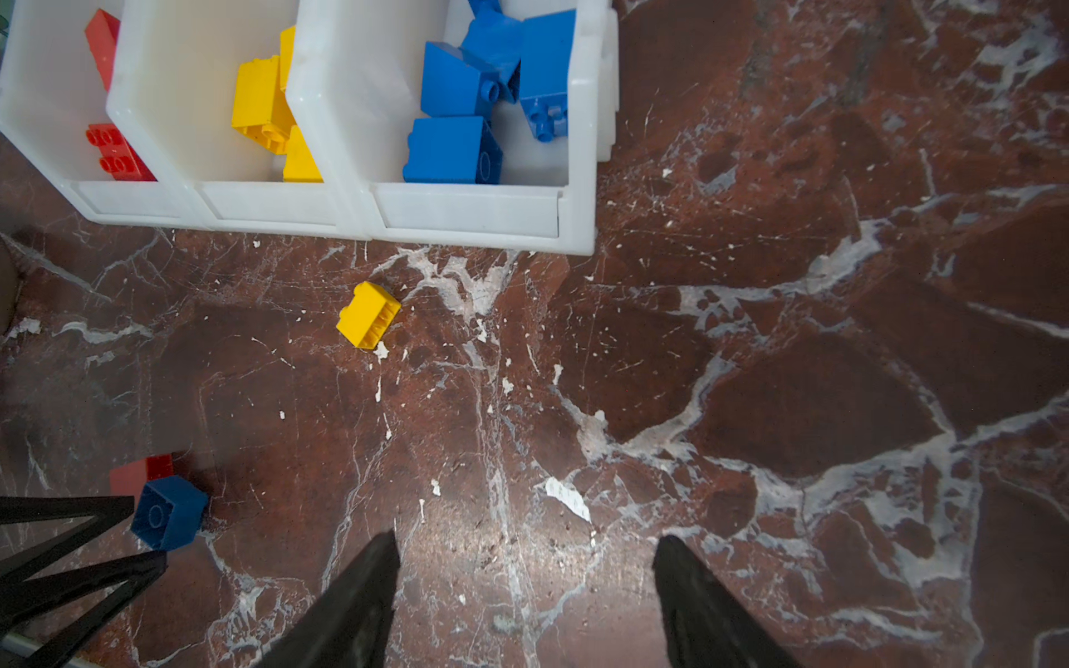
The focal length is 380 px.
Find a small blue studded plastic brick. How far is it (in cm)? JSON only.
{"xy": [454, 151], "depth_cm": 18.4}
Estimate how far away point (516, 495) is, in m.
0.198
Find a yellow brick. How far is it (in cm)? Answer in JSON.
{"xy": [298, 170], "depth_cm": 21.3}
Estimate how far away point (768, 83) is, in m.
0.180
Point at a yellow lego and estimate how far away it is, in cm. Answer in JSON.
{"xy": [365, 318], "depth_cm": 21.5}
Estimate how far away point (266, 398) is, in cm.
25.1
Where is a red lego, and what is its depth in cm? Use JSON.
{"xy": [102, 31], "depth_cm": 23.7}
